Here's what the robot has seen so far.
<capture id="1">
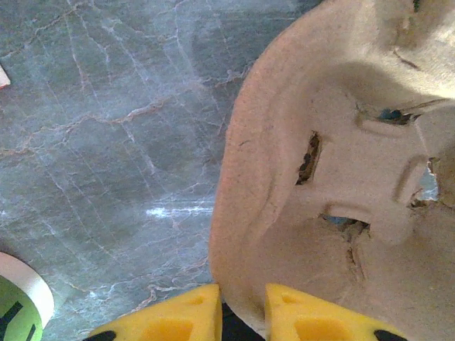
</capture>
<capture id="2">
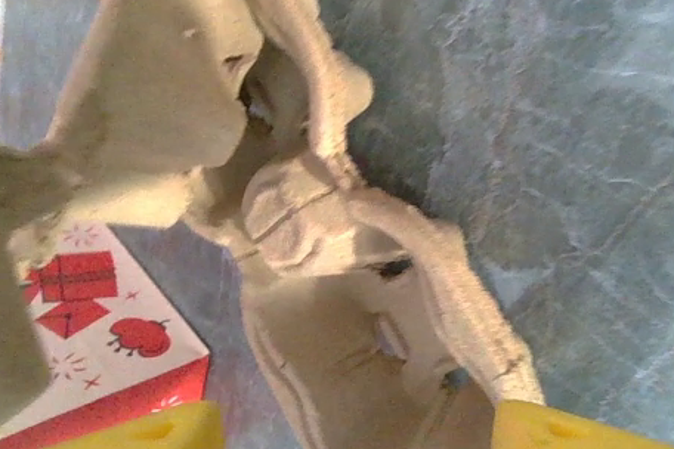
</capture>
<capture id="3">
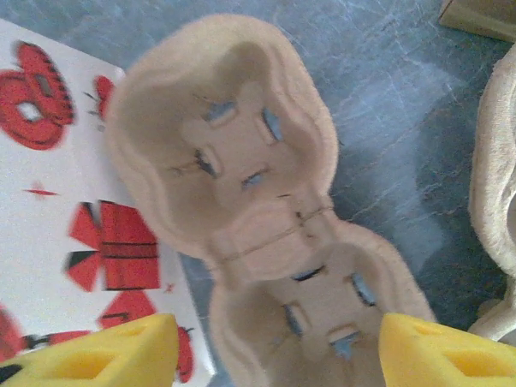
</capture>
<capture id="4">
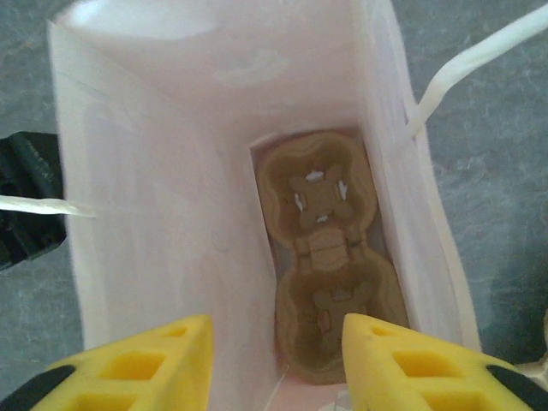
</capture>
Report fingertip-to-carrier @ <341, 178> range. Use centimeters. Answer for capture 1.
5.9

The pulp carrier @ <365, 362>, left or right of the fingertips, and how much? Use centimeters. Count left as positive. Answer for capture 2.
-0.3

